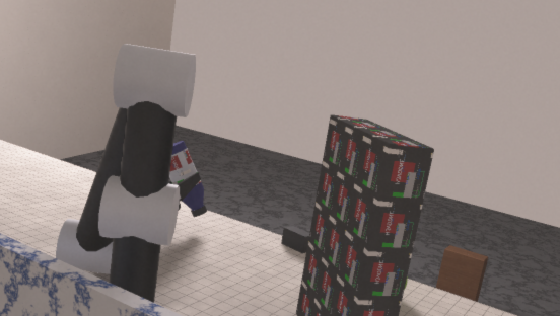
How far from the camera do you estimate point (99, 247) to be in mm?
874

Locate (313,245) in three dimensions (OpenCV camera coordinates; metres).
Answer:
(0.048, 0.124, 0.865)

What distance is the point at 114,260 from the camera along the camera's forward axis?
0.729 m

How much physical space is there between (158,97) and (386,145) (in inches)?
10.10

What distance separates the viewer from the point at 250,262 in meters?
1.085

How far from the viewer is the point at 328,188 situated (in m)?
0.833

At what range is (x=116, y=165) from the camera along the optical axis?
76.8 cm

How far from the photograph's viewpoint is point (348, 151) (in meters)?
0.778

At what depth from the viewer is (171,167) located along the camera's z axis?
45.90 inches

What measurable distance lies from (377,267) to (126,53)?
1.220ft

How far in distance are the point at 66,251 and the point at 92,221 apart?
7.8 centimetres

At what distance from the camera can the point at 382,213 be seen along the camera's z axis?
687 millimetres

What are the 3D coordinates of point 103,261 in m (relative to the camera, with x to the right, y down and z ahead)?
(-0.252, 0.149, 0.880)

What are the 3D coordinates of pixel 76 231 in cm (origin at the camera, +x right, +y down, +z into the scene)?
(-29.2, 10.6, 88.3)

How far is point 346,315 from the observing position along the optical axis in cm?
73.4
